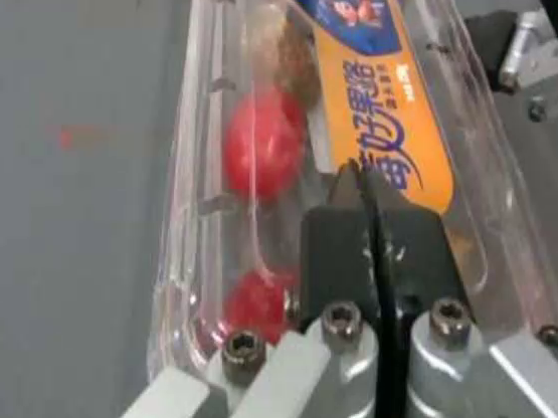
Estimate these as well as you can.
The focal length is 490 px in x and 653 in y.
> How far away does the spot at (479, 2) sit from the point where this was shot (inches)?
11 inches.
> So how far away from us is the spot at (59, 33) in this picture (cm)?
19 centimetres.
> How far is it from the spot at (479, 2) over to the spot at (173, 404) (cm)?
26 centimetres.
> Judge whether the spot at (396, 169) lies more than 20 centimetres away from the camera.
No.
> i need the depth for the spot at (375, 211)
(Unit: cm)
12 centimetres.
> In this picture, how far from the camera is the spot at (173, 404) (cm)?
8 centimetres.
